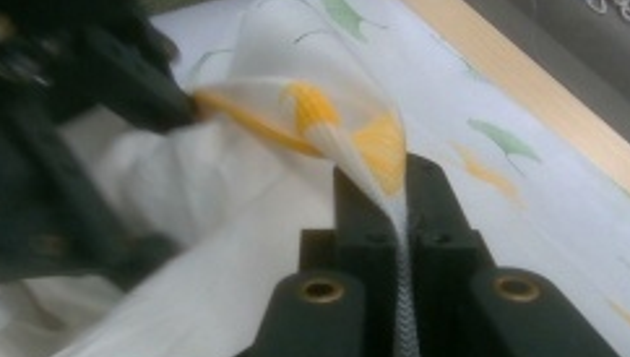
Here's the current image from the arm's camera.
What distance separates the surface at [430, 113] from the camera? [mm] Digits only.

393

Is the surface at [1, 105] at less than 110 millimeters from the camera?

Nope

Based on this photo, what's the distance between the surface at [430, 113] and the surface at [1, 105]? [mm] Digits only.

297

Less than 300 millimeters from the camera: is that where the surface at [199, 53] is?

Nope

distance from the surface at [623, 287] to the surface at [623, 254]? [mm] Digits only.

26

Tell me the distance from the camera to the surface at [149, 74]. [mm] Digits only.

200

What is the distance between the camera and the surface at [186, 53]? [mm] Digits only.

372

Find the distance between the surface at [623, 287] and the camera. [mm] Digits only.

342

